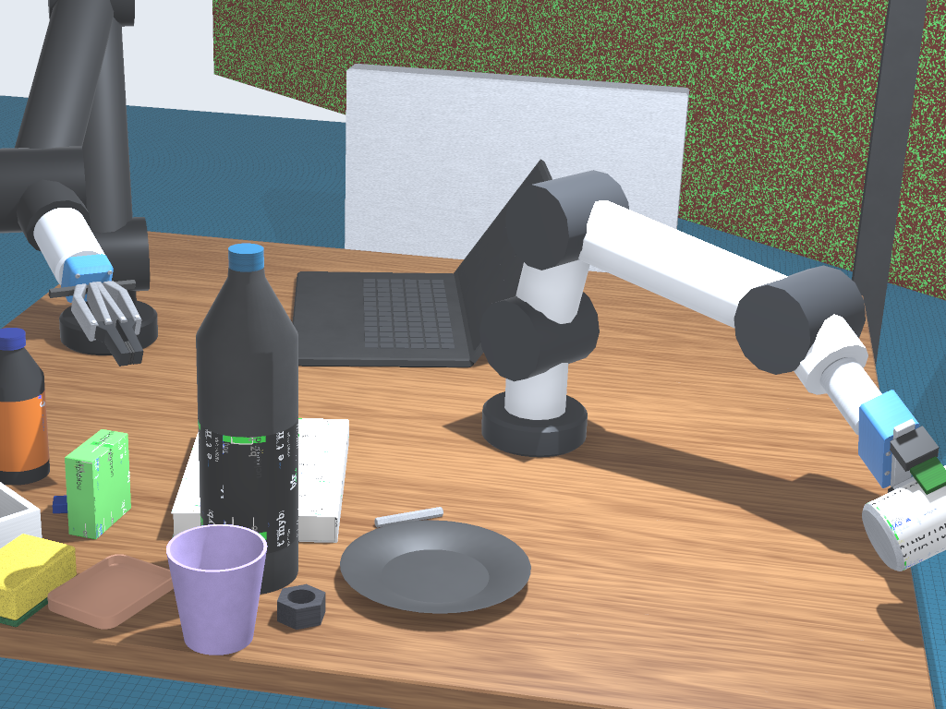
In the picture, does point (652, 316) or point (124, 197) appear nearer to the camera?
point (124, 197)

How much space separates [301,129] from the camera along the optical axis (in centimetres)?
591.4

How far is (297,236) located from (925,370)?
6.033 feet

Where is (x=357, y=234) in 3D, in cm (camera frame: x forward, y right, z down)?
(341.5, -24.5, -25.5)

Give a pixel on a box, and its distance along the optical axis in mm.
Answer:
[98, 484], 1508 mm

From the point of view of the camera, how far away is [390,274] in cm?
224.9

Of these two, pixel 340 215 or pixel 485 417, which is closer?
pixel 485 417

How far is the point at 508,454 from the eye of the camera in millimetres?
1735

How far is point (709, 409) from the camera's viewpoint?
1.873 m

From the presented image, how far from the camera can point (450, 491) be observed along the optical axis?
1645 millimetres

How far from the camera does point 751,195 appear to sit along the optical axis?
15.717 feet

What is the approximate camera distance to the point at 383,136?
3328 millimetres

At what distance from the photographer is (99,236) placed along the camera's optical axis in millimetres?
1927

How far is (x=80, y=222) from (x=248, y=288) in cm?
40.0

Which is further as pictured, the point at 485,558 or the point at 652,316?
the point at 652,316

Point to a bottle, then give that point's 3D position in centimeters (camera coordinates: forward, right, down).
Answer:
(250, 414), at (137.1, -19.0, 5.1)

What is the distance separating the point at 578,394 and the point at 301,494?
17.85 inches

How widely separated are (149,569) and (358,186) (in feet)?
6.545

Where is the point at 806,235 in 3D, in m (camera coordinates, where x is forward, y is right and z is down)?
(4.675, 0.970, -0.346)
